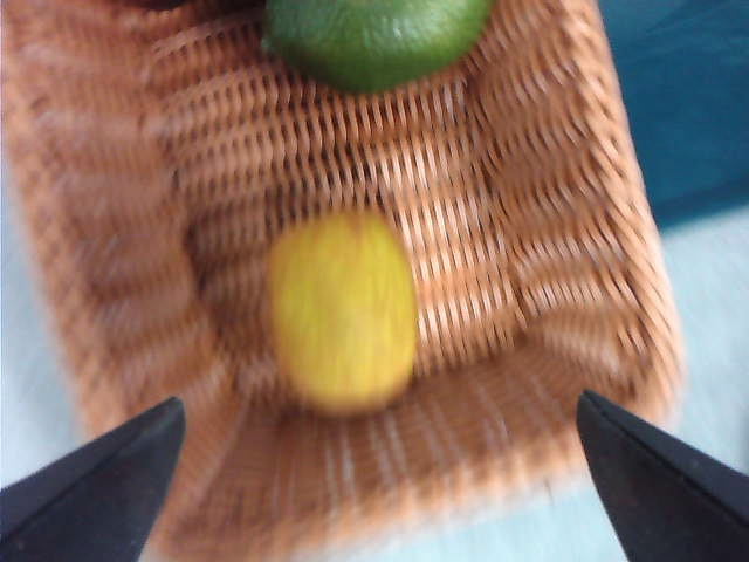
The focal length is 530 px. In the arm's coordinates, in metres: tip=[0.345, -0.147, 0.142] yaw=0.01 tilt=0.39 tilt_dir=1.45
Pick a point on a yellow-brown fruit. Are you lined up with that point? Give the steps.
Yellow-brown fruit: pixel (342, 309)
Spot straight below the gripper: (377, 371)
Gap right in the image ≈ -0.013 m
Gap up in the image ≈ 0.022 m
Image right, in the arm's axes = (cos(yaw), sin(yaw)) = (cos(0.01), sin(0.01)) = (1.000, 0.010)
Image up, in the arm's axes = (-sin(yaw), cos(yaw)) = (-0.010, 1.000)
Move = gap right × image right + gap up × image up = -0.013 × (1.000, 0.010) + 0.022 × (-0.010, 1.000) = (-0.013, 0.022) m
New position = tip + move = (0.345, -0.147) + (-0.013, 0.022) = (0.332, -0.125) m
Length of the move = √((-0.013)² + 0.022²) = 0.026 m
Lined up (within 0.02 m)? 0.026 ≥ 0.02, so no
